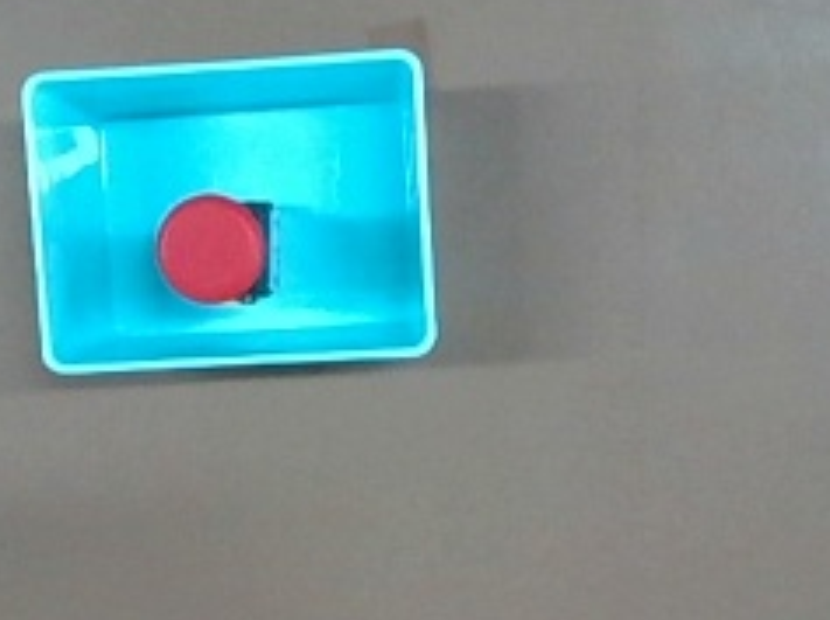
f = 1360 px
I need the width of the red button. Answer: Roughly 1.4 inches
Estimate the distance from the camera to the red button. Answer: Roughly 17.9 inches
